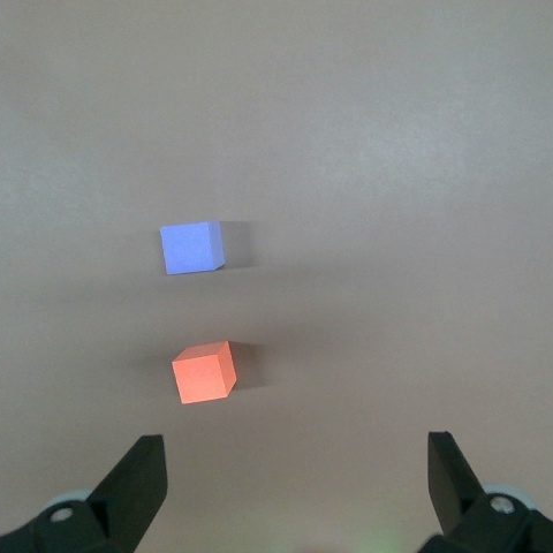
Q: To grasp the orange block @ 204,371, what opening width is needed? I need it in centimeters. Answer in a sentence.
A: A grasp on the orange block @ 204,371 requires a jaw opening of about 8.2cm.
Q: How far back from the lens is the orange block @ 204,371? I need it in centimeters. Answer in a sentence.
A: The range from the camera to the orange block @ 204,371 is 57.9cm.
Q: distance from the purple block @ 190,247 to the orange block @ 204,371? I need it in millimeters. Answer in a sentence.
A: The purple block @ 190,247 and the orange block @ 204,371 sit about 163mm from each other.
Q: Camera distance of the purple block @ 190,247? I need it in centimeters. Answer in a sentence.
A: The distance from the camera to the purple block @ 190,247 is 54.8cm.
